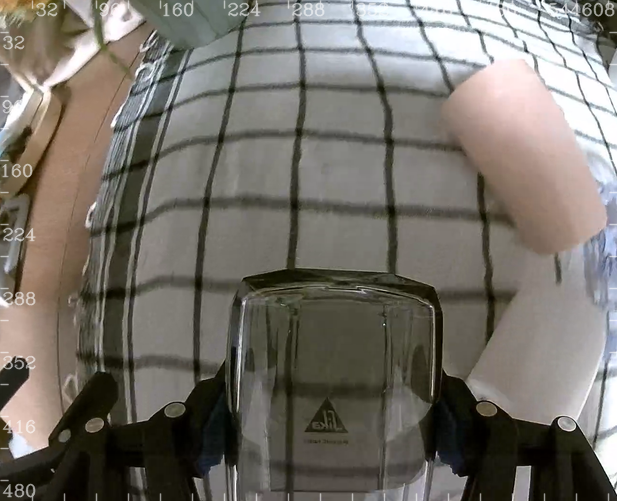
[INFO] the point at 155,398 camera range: 16.4 cm.
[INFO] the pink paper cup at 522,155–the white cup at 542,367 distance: 10.2 cm.
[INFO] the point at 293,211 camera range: 17.9 cm.
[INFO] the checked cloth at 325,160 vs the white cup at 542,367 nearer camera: The white cup.
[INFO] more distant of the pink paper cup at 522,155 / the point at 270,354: The pink paper cup at 522,155.
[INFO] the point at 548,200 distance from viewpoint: 11.3 cm.
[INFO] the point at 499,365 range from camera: 10.2 cm.
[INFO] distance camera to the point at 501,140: 12.0 cm.
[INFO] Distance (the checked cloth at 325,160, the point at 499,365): 15.3 cm.
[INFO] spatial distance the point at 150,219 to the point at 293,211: 10.6 cm.
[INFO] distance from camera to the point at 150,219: 19.3 cm.
